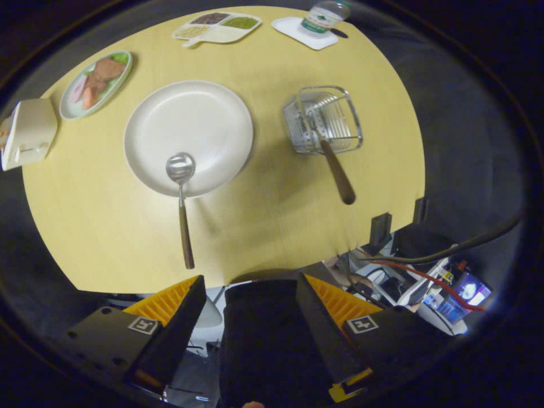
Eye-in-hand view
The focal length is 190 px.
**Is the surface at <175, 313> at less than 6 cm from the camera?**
no

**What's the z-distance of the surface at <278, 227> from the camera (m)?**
approx. 0.337 m

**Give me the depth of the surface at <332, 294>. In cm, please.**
approx. 10.7 cm

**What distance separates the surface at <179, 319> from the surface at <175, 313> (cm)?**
approx. 0.5 cm

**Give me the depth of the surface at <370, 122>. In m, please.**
approx. 0.317 m

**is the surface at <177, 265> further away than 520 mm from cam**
no

